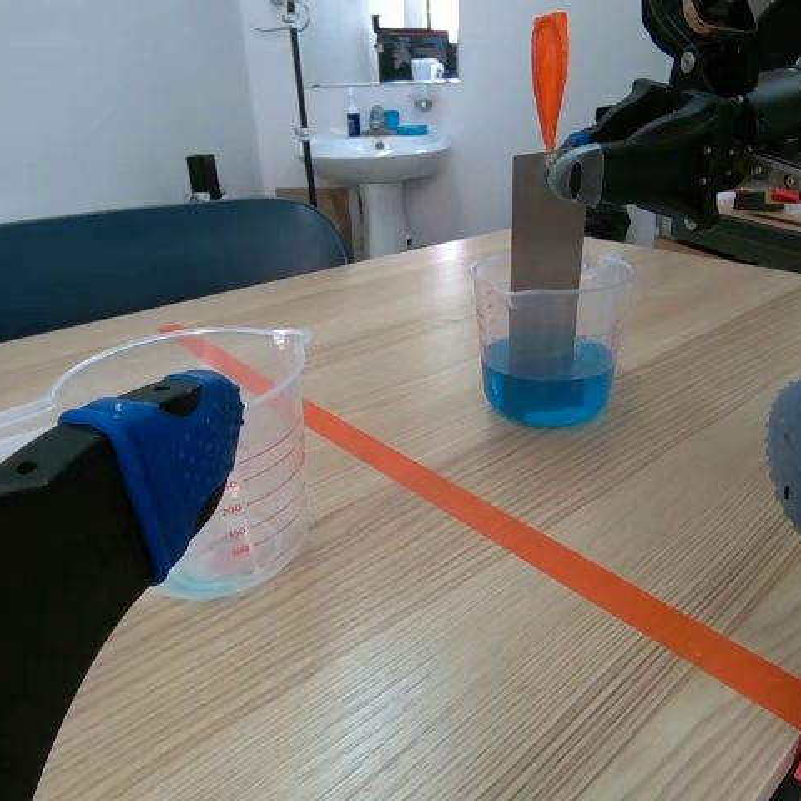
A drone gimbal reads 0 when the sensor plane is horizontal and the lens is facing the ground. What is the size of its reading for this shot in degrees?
65

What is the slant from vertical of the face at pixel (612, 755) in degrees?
90

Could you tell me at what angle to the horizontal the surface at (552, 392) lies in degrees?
88

